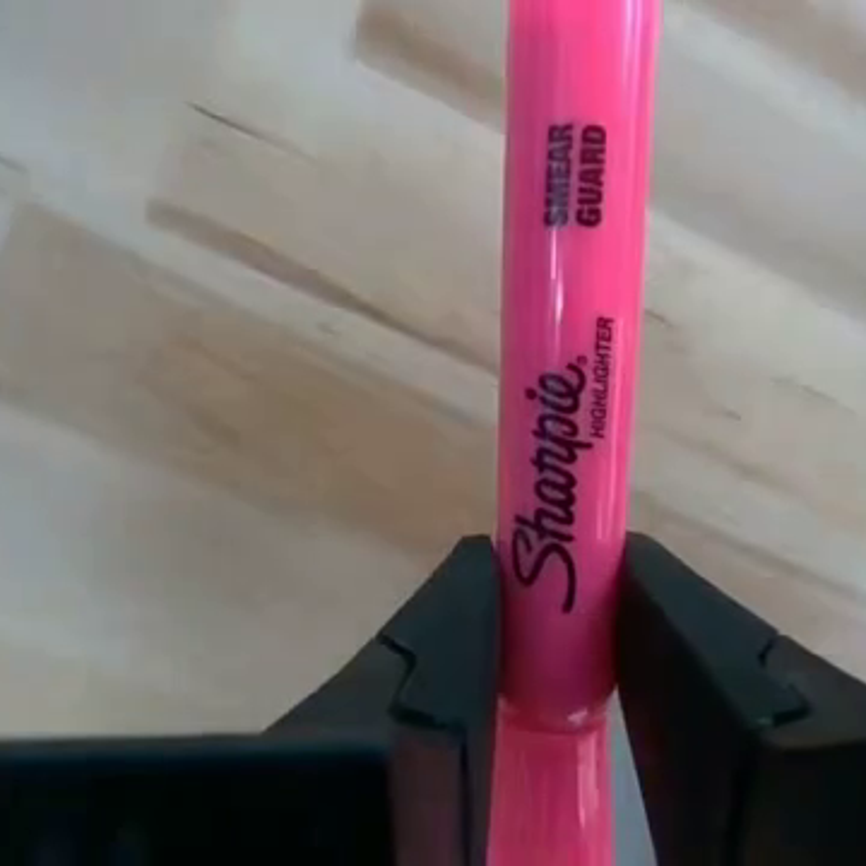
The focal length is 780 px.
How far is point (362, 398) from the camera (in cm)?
16.1
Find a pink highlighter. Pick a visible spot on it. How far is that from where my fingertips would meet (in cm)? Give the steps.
Where the fingertips would meet: pixel (563, 567), depth ≈ 10.9 cm
Pink highlighter: pixel (580, 39), depth ≈ 8.2 cm
Forward = object depth - fingertip depth = 8.2 - 10.9 = -2.7 cm
Right of the fingertips ≈ -0.1 cm
Down from the fingertips ≈ -6.0 cm
Distance = sqrt(forward^2 + right^2 + down^2) = sqrt((-2.7)^2 + (-0.1)^2 + (-6.0)^2) = 6.6 cm
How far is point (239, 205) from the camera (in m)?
0.152
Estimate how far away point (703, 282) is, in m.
0.173
